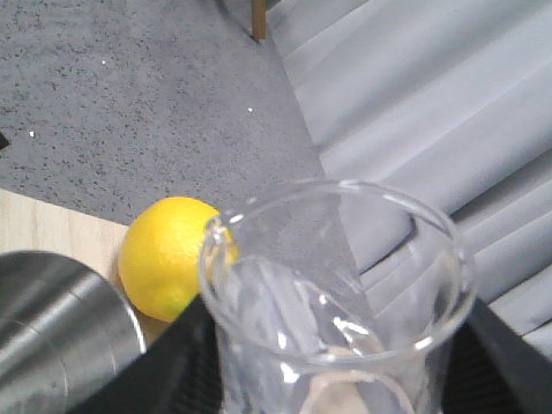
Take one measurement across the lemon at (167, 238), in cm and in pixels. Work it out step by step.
Actual span: about 7.0 cm
Opposite edges: (147, 315), (178, 196)
Span in the image = sqrt((178 - 147)^2 + (315 - 196)^2) = 123 px
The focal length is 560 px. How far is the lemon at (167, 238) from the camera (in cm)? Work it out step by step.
Depth = focal length * actual span / span in the image = 560 * 7.0 / 123 = 31.9 cm
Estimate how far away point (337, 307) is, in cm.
12.7
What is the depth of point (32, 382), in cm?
12.8
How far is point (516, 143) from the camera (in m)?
0.625
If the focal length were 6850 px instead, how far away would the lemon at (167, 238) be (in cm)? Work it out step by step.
Depth = focal length * actual span / span in the image = 6850 * 7.0 / 123 = 389.8 cm
